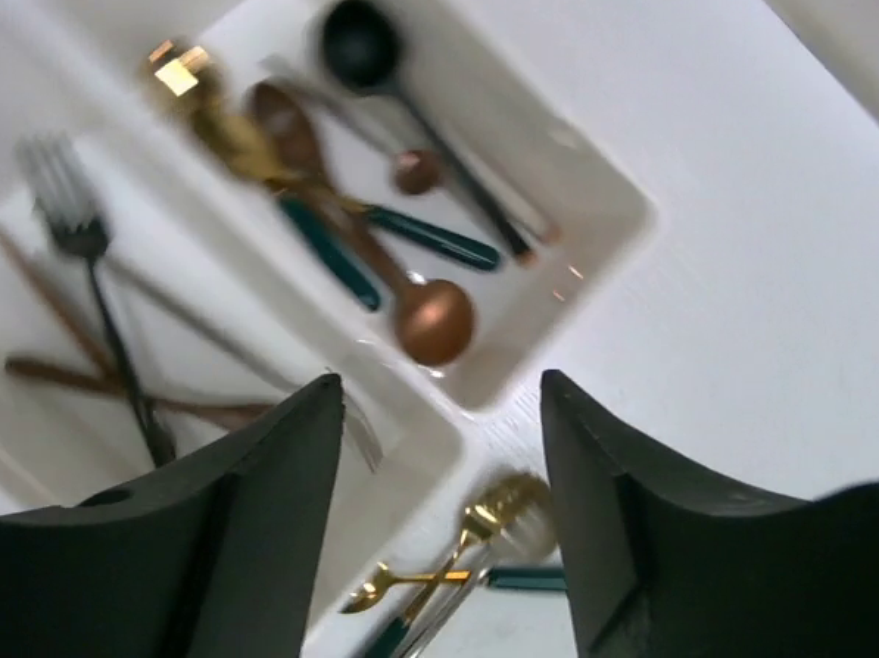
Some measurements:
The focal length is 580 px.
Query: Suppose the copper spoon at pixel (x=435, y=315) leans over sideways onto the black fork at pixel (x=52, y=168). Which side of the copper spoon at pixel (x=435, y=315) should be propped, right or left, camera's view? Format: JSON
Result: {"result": "left"}
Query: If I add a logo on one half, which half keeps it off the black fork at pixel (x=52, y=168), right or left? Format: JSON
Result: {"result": "right"}
